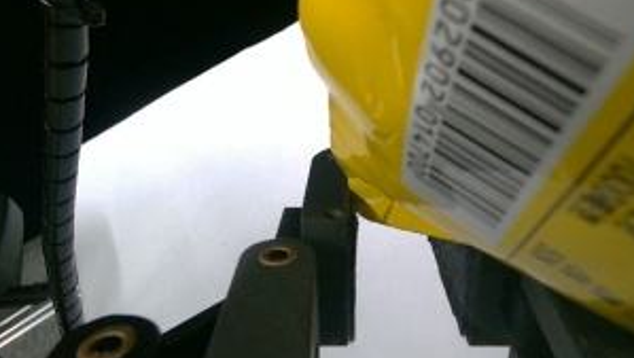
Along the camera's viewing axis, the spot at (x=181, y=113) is 38.4 cm out.
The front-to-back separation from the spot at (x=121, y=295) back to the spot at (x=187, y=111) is 9.9 cm.
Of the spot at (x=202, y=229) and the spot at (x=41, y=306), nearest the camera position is the spot at (x=202, y=229).
